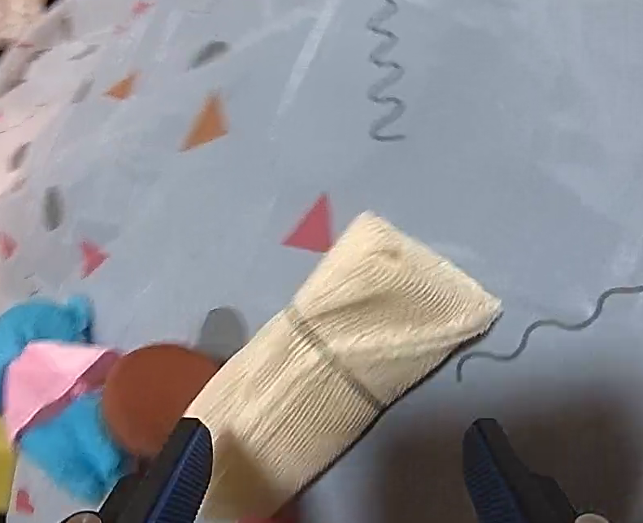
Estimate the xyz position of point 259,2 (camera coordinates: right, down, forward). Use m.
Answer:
(-0.035, -0.147, 0.253)

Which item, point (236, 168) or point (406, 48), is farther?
point (236, 168)

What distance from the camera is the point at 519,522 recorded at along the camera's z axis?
76 millimetres

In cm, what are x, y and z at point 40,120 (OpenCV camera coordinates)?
(-27.0, -13.9, 41.3)

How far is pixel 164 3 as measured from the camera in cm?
32.9

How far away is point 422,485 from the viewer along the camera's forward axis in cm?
13.5

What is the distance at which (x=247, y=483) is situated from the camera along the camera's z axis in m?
0.144

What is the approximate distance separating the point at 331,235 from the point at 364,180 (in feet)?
0.077

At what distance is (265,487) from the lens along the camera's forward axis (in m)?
0.147

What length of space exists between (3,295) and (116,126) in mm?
194

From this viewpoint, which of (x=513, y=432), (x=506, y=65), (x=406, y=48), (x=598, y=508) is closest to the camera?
(x=598, y=508)

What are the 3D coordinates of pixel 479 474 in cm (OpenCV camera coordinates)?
(3.5, 4.7, 10.0)

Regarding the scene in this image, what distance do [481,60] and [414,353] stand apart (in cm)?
10.5

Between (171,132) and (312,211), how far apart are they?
0.124 metres

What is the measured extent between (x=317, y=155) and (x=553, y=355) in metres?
0.119

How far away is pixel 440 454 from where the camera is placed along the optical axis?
13.5cm

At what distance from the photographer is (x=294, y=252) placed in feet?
0.627

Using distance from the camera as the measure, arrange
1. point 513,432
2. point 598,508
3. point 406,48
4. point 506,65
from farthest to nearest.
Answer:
point 406,48 → point 506,65 → point 513,432 → point 598,508

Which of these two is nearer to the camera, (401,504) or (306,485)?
(401,504)

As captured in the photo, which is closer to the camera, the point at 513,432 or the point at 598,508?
the point at 598,508

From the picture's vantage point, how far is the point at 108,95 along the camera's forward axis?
33.6 centimetres

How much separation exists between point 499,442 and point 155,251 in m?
0.198

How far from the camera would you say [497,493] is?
8.9 cm
